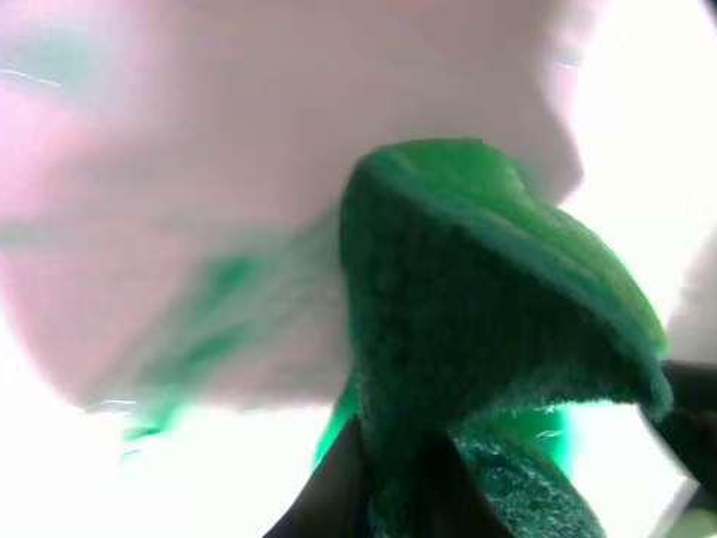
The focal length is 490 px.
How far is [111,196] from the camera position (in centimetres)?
8.4

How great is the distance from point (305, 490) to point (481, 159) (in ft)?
0.23

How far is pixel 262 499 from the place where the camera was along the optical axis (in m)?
0.11

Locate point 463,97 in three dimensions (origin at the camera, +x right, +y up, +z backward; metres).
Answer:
(0.021, 0.035, -0.097)

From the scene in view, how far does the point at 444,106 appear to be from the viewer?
9.6 cm

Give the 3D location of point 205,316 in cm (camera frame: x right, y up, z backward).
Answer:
(-2.9, -0.9, -9.5)

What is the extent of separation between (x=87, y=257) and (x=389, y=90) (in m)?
0.06

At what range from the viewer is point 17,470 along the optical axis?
0.09 metres

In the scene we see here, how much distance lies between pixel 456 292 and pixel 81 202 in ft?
0.22

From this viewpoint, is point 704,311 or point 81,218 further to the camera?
point 704,311

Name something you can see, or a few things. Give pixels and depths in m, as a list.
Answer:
- green sponge (492,344): 0.090 m

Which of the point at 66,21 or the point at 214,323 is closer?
the point at 66,21

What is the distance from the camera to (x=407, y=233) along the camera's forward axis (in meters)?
0.09

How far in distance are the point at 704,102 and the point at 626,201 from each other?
0.103ft

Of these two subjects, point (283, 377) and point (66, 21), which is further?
point (283, 377)

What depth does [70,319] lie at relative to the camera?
8.9 cm

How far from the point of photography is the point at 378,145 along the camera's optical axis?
95 mm

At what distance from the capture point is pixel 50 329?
88 mm
